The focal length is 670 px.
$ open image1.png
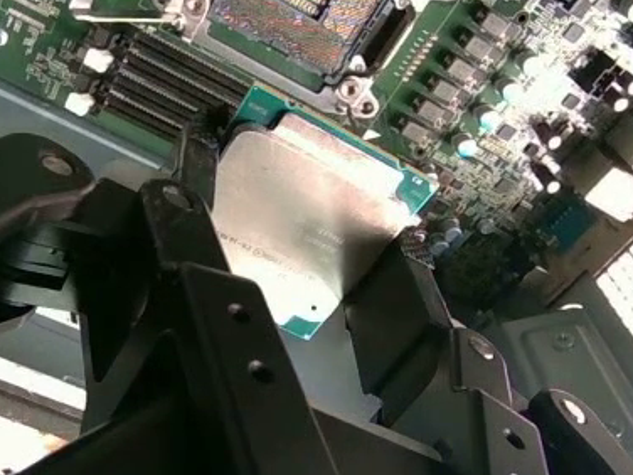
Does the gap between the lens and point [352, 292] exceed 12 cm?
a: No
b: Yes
b

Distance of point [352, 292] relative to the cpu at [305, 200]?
2.5 cm

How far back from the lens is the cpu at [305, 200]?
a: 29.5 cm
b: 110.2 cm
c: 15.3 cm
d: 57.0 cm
c

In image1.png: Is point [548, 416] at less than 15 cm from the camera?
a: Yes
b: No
a

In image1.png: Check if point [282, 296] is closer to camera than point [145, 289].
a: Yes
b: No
b

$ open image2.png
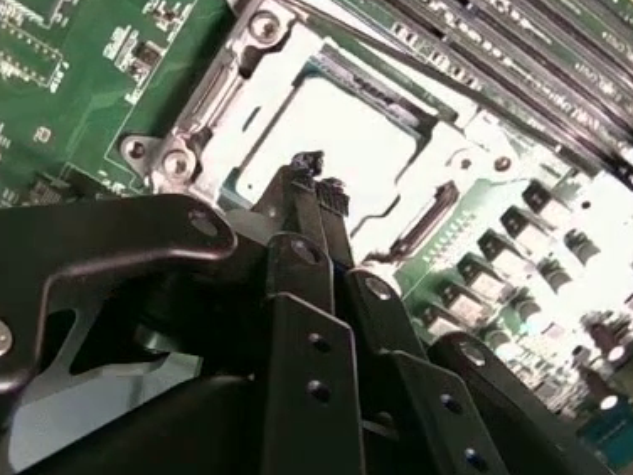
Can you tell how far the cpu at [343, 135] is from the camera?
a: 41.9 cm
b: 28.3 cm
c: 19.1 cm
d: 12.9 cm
c

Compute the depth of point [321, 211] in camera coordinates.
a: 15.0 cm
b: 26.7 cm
a

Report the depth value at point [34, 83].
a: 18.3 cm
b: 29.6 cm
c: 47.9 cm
a

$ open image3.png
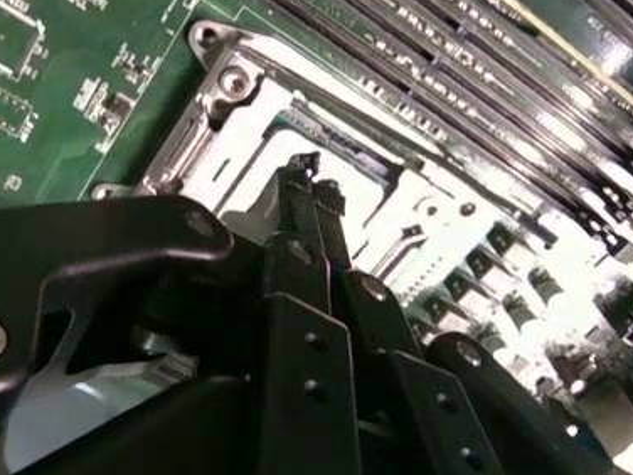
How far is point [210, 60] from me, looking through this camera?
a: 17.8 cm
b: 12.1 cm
a

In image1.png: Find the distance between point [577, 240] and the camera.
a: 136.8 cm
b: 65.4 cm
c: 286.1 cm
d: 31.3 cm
d

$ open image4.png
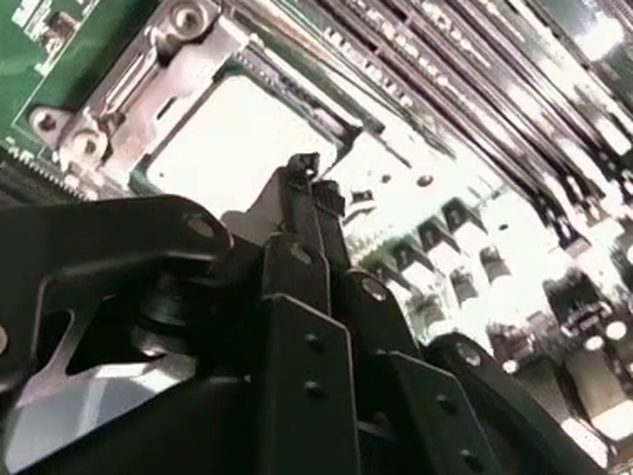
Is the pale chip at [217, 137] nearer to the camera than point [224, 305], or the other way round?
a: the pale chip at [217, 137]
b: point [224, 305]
b

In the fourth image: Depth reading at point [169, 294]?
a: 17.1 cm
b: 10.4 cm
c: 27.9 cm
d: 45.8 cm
b

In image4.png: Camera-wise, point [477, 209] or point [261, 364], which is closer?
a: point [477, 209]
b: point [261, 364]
b

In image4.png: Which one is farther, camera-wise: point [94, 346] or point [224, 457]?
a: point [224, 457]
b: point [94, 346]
b

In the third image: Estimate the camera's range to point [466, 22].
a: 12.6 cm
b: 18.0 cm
b

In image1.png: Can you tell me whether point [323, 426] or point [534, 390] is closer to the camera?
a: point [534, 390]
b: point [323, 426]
b

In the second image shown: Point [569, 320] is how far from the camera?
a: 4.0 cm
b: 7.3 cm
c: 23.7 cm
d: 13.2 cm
c

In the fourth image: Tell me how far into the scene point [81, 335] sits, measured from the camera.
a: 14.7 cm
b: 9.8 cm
b

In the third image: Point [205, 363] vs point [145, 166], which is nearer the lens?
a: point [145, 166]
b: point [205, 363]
b

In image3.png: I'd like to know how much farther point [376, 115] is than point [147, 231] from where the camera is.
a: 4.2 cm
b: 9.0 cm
b

